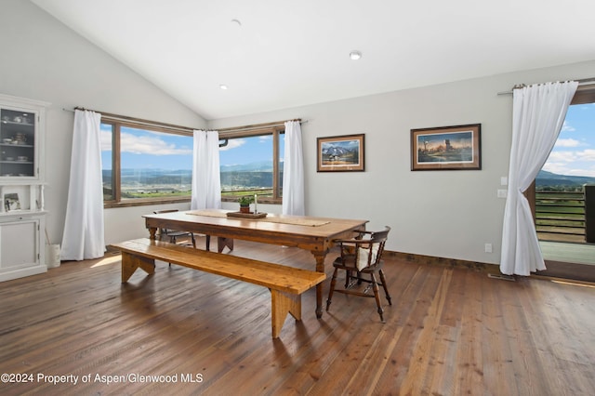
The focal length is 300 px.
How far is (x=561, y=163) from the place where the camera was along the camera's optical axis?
4.23 meters

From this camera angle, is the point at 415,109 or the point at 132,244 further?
the point at 415,109

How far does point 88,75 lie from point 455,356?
19.5ft

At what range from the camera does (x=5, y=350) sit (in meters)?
2.11

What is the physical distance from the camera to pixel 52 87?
14.2ft

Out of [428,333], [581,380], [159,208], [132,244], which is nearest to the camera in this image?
[581,380]

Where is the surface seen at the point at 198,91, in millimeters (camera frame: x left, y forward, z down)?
(1897, 5711, -2039)

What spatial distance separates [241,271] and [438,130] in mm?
3412

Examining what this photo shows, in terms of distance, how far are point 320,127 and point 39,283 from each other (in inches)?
177

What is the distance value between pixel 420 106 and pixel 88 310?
4.74 meters

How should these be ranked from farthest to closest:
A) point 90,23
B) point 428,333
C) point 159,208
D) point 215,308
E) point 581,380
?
point 159,208
point 90,23
point 215,308
point 428,333
point 581,380

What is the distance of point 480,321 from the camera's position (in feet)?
8.40

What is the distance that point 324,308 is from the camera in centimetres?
285

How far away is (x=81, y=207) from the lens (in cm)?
446

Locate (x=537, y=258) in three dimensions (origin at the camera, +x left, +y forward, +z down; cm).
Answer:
(-290, 360, 73)

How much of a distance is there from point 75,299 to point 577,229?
23.1ft

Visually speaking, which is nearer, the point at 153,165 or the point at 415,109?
the point at 415,109

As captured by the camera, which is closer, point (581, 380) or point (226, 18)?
point (581, 380)

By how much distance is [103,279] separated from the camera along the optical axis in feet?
12.0

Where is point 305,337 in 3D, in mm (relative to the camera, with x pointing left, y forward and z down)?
(-61, 2305, 1082)

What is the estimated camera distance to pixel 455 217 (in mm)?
4180

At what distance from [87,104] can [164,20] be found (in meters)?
1.90

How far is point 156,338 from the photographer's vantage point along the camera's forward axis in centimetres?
228
